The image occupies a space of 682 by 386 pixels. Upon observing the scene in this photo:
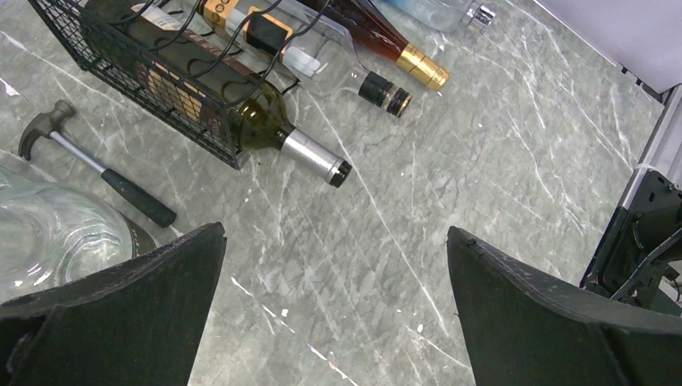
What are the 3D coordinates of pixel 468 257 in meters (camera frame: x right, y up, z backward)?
(0.041, -0.021, -0.122)

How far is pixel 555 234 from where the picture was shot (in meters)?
0.47

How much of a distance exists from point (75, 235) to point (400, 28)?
0.45 metres

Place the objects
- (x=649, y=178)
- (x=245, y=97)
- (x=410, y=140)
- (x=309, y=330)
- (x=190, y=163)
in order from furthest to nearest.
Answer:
(x=649, y=178)
(x=410, y=140)
(x=190, y=163)
(x=309, y=330)
(x=245, y=97)

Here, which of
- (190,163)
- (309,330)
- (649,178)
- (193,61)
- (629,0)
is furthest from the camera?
(629,0)

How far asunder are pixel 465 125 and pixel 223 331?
14.55 inches

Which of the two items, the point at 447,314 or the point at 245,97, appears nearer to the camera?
the point at 245,97

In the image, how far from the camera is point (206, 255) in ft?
0.43

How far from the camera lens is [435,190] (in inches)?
17.97

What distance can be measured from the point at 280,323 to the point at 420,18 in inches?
16.66

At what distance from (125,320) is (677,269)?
636 millimetres

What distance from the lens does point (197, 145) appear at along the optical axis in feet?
1.37

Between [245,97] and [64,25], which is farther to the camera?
[64,25]

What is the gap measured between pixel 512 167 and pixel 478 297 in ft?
1.38

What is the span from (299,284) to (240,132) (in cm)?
16.2

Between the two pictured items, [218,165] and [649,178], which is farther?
[649,178]

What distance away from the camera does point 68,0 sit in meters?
0.31

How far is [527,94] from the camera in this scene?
0.53 m

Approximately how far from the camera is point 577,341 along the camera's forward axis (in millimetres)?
64

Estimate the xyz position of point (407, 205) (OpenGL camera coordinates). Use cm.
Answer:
(7.7, -1.4, -44.4)

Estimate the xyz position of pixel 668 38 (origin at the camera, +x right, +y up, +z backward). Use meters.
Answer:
(0.498, 0.234, -0.566)

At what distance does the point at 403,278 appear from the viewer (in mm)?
418

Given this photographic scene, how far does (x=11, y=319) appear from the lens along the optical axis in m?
0.06
